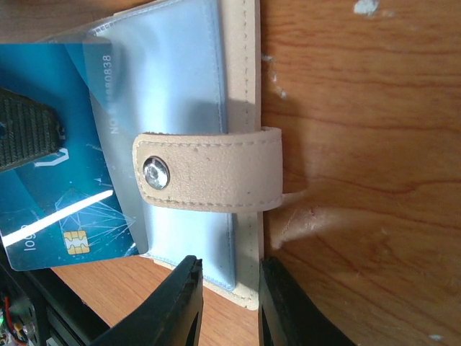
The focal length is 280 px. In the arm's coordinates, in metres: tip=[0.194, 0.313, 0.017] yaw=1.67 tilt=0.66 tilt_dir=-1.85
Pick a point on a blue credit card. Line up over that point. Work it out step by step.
Blue credit card: pixel (58, 200)
Where the gripper would land: (238, 264)
Error right in the image ≈ -0.067 m
Error up in the image ≈ 0.019 m
Image right, in the arm's axes = (cos(yaw), sin(yaw)) = (cos(1.67), sin(1.67)) = (-0.099, 0.995)
Image up, in the arm's axes = (-sin(yaw), cos(yaw)) = (-0.995, -0.099)
Move = error right × image right + error up × image up = -0.067 × (-0.099, 0.995) + 0.019 × (-0.995, -0.099) = (-0.012, -0.069) m
New position = tip + move = (0.194, 0.313) + (-0.012, -0.069) = (0.182, 0.244) m
Length of the move = √((-0.012)² + (-0.069)²) = 0.070 m
Lined up already (within 0.02 m)? 0.070 ≥ 0.02, so no
